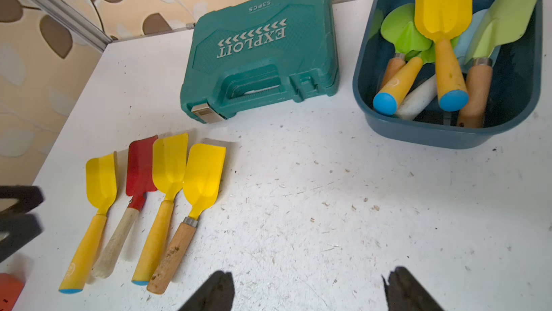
### Right or left: which direction should I push the yellow shovel to close its gap with the photo's centre line?
Left

### Which way should the camera turn, left or right, for the yellow shovel to leave the frame before whatever is at the centre of the current view does?
Left

